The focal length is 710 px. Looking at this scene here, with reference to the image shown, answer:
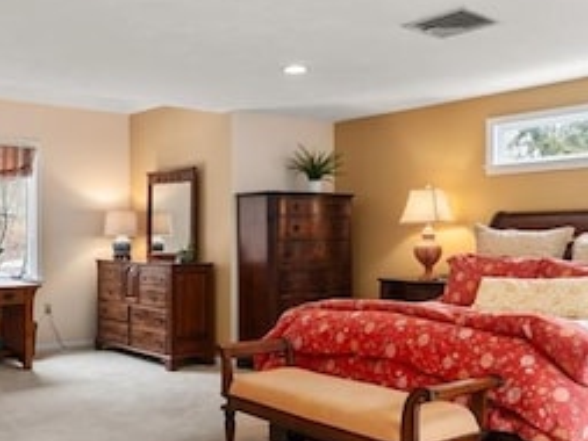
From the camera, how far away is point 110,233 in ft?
22.2

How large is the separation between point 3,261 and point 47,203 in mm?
688

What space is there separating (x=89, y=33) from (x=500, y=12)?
217 cm

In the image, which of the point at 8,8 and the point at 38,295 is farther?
the point at 38,295

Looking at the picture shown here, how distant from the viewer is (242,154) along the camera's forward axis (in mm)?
6275

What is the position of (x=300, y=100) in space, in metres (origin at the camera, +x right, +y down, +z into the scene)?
(0.03, -0.97, 5.88)

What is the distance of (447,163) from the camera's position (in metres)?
6.05

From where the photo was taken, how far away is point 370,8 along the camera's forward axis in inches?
141

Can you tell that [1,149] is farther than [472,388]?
Yes

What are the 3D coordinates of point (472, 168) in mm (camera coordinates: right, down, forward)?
(1402, -412, 5890)

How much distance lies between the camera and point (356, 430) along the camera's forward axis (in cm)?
289

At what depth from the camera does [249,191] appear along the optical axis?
631 centimetres

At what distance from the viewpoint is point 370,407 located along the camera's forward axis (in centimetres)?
288

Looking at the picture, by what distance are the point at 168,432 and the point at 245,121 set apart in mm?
3112

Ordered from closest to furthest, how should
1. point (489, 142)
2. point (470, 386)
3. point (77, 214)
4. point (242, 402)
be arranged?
point (470, 386) → point (242, 402) → point (489, 142) → point (77, 214)

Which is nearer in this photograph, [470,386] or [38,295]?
[470,386]

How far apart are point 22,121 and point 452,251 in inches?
159

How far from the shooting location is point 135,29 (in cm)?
381

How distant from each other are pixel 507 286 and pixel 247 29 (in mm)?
2138

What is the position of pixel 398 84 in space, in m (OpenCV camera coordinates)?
(0.74, -0.99, 5.36)

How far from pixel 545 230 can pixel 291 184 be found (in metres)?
2.34

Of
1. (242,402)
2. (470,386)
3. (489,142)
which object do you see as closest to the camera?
(470,386)

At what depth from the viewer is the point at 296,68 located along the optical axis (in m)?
4.77
